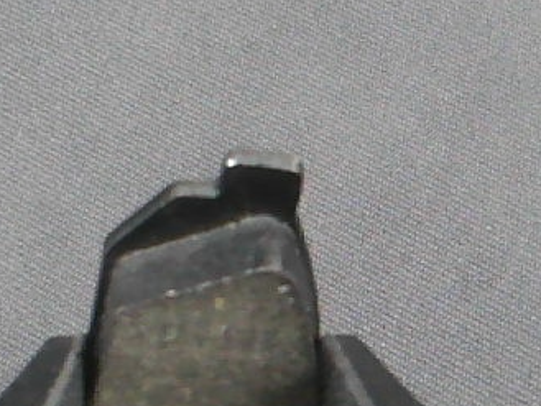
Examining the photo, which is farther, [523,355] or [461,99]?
[461,99]

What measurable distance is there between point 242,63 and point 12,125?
4.02 inches

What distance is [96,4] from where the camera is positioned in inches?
13.91

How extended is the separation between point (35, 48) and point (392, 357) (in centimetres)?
19.7

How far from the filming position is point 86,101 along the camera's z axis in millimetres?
342

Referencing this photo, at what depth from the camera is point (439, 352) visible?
1.079ft

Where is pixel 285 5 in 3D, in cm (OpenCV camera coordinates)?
(0.6, -8.8, 36.2)

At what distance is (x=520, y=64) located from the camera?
0.364 metres

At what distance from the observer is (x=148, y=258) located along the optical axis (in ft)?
0.370

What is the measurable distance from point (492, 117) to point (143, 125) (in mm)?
148

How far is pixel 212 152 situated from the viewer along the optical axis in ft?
1.122

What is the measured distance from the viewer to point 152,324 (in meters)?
0.109

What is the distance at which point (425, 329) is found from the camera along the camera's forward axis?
0.330 metres

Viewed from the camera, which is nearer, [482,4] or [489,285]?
[489,285]

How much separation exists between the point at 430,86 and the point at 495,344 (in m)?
0.111

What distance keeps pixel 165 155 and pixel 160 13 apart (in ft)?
0.215

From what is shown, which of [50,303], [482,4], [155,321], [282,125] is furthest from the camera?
[482,4]

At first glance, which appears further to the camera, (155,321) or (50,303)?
(50,303)

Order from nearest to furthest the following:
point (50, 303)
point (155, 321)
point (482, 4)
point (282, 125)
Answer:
point (155, 321) → point (50, 303) → point (282, 125) → point (482, 4)

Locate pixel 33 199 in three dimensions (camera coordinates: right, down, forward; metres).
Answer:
(-0.098, -0.001, 0.329)

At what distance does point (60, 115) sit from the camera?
0.339 metres

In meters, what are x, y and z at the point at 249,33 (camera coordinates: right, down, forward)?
(-0.009, -0.074, 0.357)

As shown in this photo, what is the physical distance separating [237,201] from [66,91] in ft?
0.803
